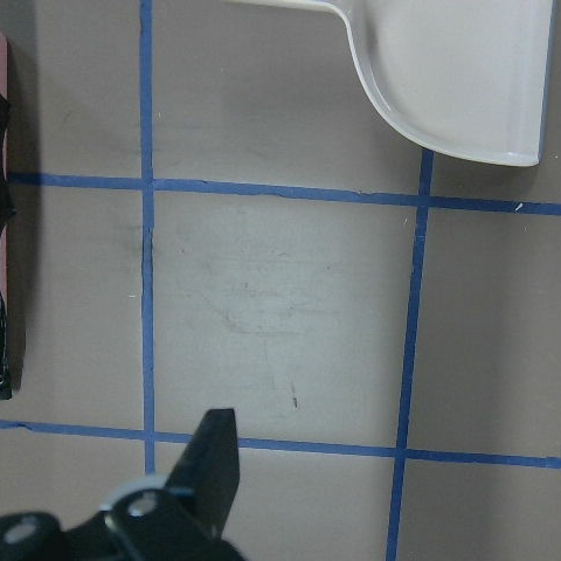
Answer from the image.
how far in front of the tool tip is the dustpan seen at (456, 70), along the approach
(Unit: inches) 12.7
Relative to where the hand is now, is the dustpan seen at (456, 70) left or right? right
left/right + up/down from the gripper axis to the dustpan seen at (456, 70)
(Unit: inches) 2.3 right and 5.7 up
